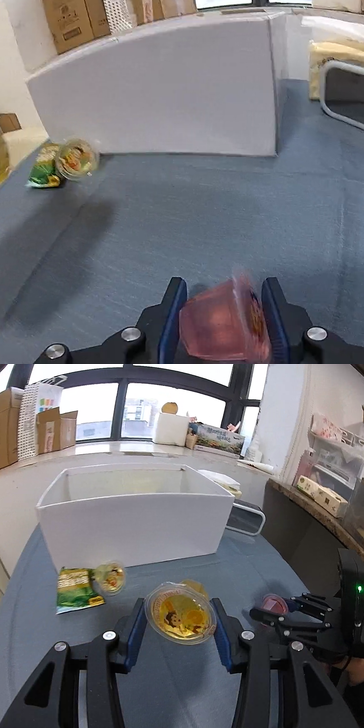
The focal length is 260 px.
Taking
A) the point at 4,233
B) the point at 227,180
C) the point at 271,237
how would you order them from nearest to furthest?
1. the point at 271,237
2. the point at 227,180
3. the point at 4,233

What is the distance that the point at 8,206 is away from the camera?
0.269m

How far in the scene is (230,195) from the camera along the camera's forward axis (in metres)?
0.188

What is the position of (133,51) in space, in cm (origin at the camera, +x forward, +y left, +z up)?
(19.7, 4.4, 11.1)

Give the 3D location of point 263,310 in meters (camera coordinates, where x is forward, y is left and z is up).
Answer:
(0.099, -0.035, -0.056)

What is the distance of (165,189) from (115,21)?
2.932 feet

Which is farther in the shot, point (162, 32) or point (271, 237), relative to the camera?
point (162, 32)

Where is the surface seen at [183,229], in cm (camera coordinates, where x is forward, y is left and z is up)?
(17.1, -0.1, -3.2)

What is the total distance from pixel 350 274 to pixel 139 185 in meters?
0.177

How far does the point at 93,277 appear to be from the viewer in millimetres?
157

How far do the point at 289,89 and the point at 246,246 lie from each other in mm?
288

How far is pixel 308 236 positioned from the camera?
14.1cm

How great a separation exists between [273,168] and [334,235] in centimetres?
8.0

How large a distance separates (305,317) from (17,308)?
0.192 meters

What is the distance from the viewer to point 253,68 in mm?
171

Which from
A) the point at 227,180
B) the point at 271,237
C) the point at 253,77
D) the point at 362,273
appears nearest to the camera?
the point at 362,273

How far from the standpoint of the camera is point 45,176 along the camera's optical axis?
26.7 cm

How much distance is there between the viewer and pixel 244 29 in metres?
0.155

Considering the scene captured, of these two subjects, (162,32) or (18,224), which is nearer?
(162,32)

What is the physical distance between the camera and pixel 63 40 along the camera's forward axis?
0.842m

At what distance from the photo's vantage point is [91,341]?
12.0 centimetres

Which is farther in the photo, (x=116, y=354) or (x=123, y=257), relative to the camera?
(x=123, y=257)

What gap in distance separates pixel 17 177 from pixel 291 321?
38.3cm
